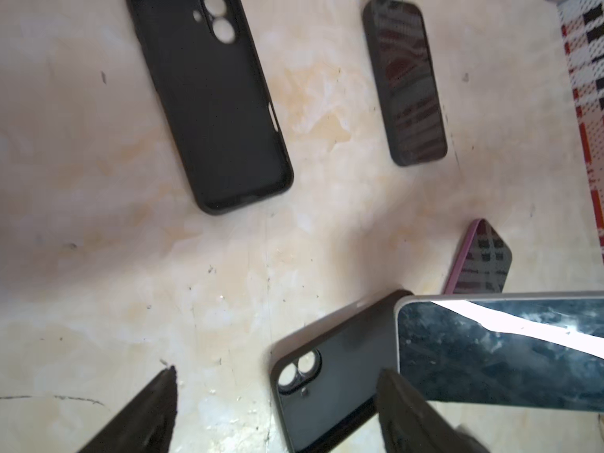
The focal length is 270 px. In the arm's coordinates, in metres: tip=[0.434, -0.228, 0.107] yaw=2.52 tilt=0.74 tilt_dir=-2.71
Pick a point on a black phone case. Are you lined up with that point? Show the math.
Black phone case: at (207, 77)
Going straight down, the gripper lands at: (218, 337)
Offset right in the picture ≈ -0.015 m
Offset up in the picture ≈ 0.164 m
Picture right, in the arm's axes = (cos(yaw), sin(yaw)) = (cos(2.52), sin(2.52)) = (-0.813, 0.582)
Picture up, in the arm's axes = (-sin(yaw), cos(yaw)) = (-0.582, -0.813)
Move = offset right × picture right + offset up × picture up = -0.015 × (-0.813, 0.582) + 0.164 × (-0.582, -0.813) = (-0.083, -0.142) m
Target = tip + move = (0.434, -0.228) + (-0.083, -0.142) = (0.351, -0.370) m
Distance to move = √((-0.083)² + (-0.142)²) = 0.164 m
Lined up (within 0.02 m)? 0.164 ≥ 0.02, so no
